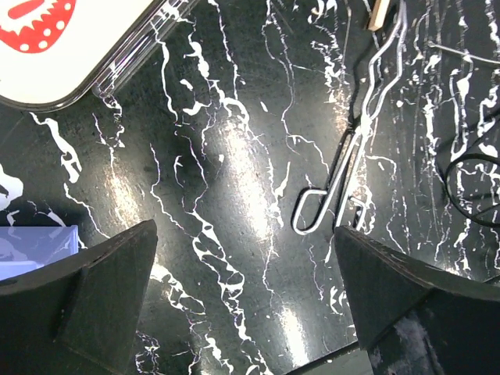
the tong forward separation from the jaw tips along the tool axis (inches):
6
lateral correction for the tong:
right
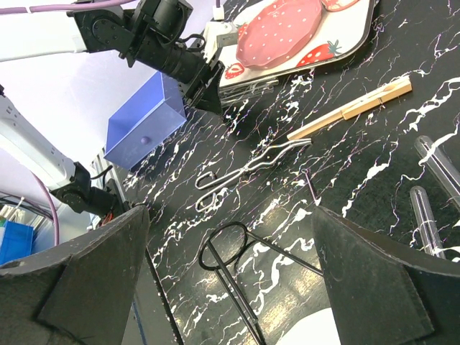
the tong at (x=221, y=182) forward separation from the jaw tips along the tool axis (inches):
9
lateral correction for the tong at (x=221, y=182):
left
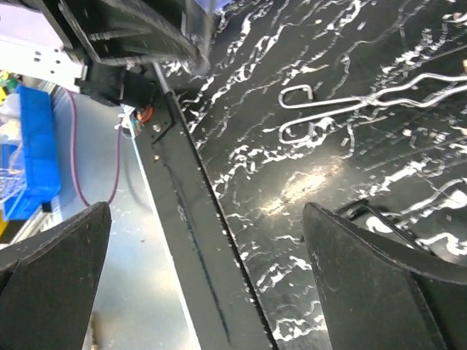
the tong at (x=362, y=102) forward separation from the jaw tips along the tool axis (inches):
9
lateral correction for the tong at (x=362, y=102):
right
